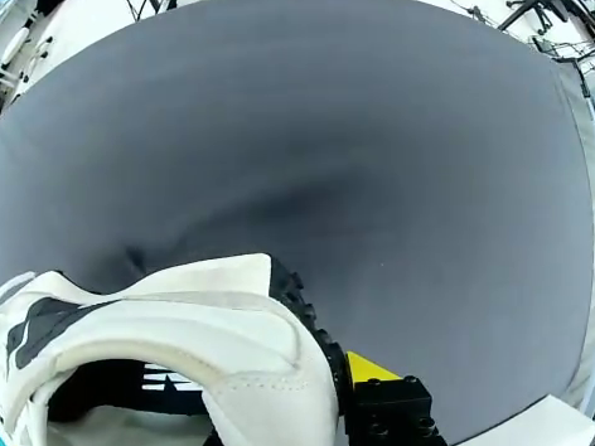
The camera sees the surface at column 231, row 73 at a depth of 25.5 cm.
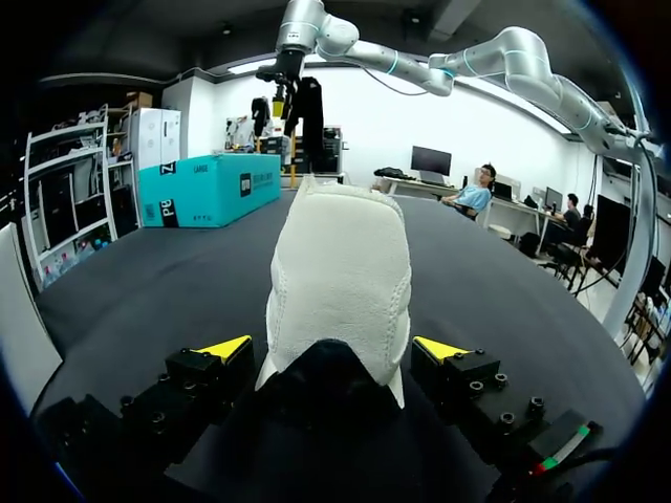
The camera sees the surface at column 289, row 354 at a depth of 7.7 cm.
